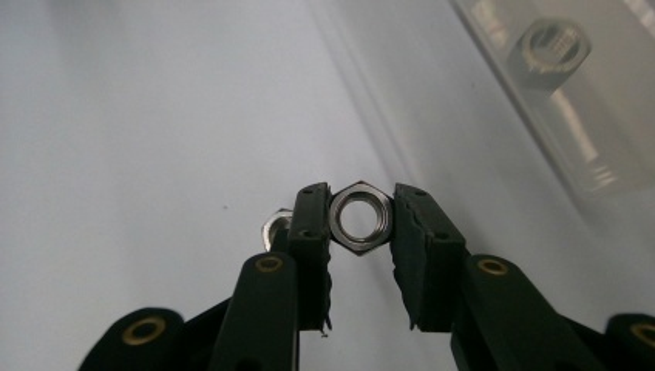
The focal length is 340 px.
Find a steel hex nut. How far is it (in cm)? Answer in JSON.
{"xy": [359, 200], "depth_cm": 11.4}
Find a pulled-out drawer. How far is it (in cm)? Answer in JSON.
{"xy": [573, 116], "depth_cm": 14.4}
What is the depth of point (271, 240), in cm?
14.8
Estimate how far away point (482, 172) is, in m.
0.14
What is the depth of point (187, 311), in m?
0.15
